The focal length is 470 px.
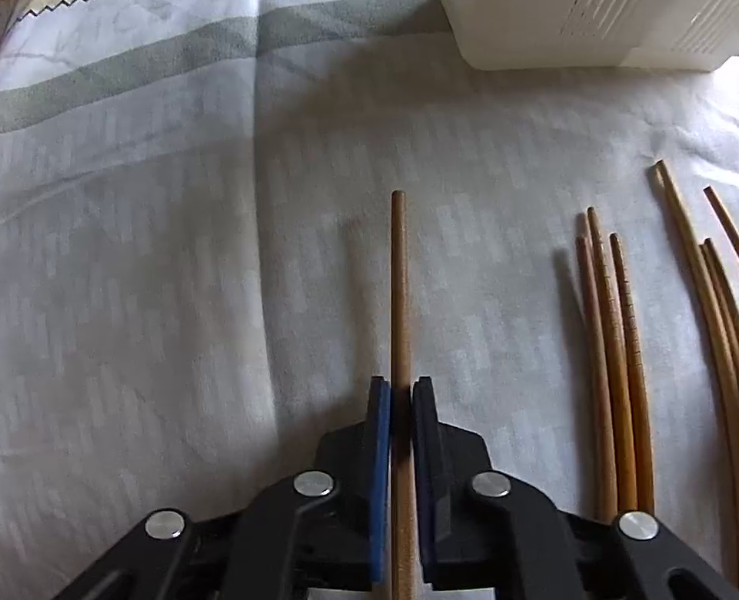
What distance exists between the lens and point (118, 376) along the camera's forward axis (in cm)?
13.6

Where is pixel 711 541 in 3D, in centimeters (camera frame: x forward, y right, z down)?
(12.2, 12.3, 9.1)

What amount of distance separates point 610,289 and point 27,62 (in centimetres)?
26.3

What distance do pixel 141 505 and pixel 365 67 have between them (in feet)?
0.546

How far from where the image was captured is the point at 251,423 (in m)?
0.134

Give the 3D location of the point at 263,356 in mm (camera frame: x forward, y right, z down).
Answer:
(137, -31, 17)

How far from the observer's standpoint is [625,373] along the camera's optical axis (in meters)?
0.132

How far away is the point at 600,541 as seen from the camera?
0.066 m

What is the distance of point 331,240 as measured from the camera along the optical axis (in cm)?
14.3

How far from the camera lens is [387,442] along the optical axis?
9.5 centimetres

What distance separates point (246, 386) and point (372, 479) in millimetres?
66

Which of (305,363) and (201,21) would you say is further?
(201,21)

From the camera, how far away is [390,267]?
13.7 cm

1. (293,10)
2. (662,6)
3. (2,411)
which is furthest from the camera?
(293,10)

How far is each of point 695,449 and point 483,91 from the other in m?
0.148

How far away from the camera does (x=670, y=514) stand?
0.413 feet

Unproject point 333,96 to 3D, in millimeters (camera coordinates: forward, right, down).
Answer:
(152, -13, -70)

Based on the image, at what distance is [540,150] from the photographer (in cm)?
14.8

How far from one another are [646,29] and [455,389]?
14.2cm

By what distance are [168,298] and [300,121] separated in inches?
2.85

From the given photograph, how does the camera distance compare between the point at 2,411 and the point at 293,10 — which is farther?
the point at 293,10

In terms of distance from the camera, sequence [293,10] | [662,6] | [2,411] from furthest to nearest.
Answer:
[293,10] → [2,411] → [662,6]

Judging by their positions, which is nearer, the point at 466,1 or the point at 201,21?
the point at 466,1
